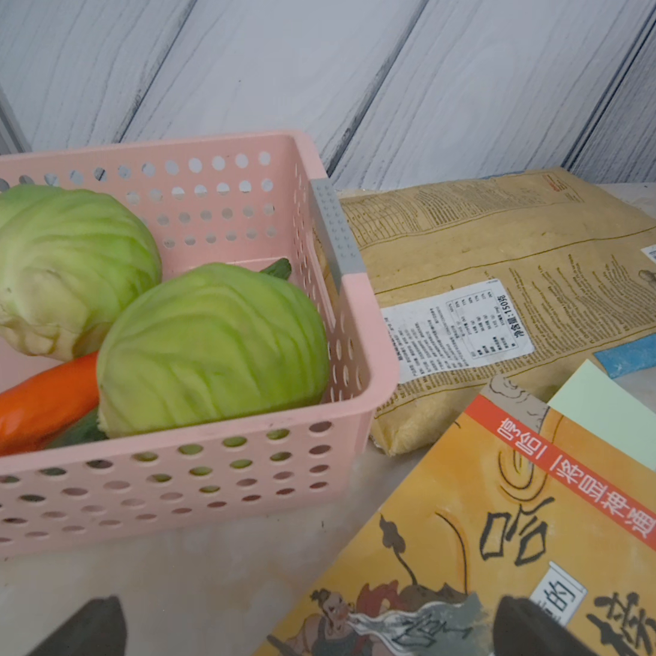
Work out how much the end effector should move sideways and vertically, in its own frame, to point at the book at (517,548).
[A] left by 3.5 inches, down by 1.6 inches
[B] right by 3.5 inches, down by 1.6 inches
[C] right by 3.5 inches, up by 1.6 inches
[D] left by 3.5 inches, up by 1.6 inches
B
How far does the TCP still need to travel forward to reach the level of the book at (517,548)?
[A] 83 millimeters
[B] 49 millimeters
B
